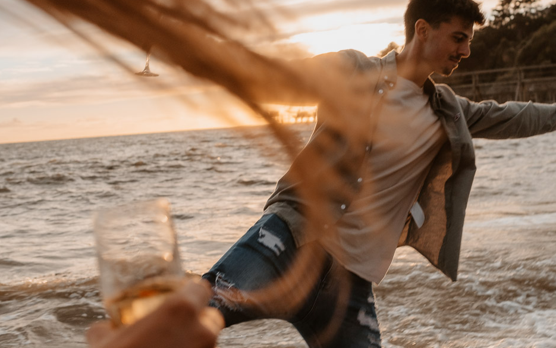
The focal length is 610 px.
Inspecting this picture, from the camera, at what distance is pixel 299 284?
2.84 metres

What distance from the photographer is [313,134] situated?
74cm

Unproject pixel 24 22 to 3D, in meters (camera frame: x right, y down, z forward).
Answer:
(-0.23, -0.14, 0.58)

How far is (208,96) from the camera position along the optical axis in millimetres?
613

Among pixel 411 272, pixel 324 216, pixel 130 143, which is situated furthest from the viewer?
pixel 130 143

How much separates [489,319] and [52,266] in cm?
576

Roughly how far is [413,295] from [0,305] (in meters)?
4.32

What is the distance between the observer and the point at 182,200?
48.4ft

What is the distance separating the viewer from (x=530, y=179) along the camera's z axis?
13799 millimetres

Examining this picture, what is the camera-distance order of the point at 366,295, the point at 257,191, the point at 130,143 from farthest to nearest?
the point at 130,143
the point at 257,191
the point at 366,295

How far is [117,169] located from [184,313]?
29697 millimetres

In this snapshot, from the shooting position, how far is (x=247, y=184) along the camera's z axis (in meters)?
17.2

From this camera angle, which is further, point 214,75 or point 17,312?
point 17,312

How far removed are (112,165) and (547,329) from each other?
2962 centimetres

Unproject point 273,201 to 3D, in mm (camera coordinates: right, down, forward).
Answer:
(-19, 128, 2912)

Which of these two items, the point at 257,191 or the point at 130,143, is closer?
the point at 257,191

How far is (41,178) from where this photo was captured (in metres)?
25.2

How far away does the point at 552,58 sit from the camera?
172ft

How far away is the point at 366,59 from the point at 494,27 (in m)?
67.6

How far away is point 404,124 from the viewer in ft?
10.6

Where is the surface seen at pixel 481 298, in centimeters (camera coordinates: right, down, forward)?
(200, 122, 589)

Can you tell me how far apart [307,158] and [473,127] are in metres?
3.22

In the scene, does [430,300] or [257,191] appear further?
[257,191]
